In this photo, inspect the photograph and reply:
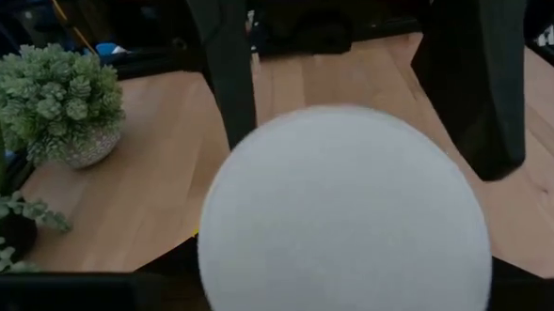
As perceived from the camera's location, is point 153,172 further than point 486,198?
Yes

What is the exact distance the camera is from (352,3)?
0.13m

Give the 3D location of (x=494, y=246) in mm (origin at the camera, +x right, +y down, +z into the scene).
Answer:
(174, 73, 236)

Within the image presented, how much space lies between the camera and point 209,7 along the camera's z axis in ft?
0.28

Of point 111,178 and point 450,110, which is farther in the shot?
point 111,178

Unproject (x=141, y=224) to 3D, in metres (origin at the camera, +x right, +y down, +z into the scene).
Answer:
(-0.141, 0.072, 0.319)

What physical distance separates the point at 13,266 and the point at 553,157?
0.51 m

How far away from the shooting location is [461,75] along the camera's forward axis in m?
0.10

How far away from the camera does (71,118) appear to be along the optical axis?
341mm

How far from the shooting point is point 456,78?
0.338 ft

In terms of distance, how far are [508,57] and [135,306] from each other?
0.334ft

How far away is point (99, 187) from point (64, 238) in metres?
0.07

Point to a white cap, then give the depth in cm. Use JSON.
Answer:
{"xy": [342, 214], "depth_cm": 4.3}

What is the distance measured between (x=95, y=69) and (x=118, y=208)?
161 mm

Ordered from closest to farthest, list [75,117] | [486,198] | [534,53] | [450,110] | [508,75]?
[508,75] → [450,110] → [486,198] → [75,117] → [534,53]

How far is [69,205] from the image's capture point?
0.36m

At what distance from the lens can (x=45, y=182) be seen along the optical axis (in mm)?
396

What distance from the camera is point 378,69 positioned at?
0.46 meters
